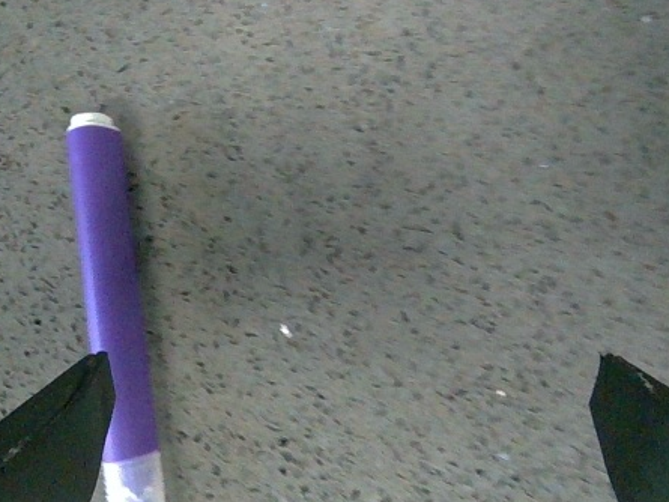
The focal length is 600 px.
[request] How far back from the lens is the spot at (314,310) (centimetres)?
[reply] It's 17.4 centimetres away.
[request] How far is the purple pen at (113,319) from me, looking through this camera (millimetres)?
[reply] That's 161 millimetres.
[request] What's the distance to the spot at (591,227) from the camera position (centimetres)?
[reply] Its depth is about 18.1 centimetres.
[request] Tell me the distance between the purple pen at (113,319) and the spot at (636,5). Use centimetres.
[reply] ~18.5 centimetres
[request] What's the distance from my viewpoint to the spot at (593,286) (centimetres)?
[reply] The depth is 17.8 centimetres.
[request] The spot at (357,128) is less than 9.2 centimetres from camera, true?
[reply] no
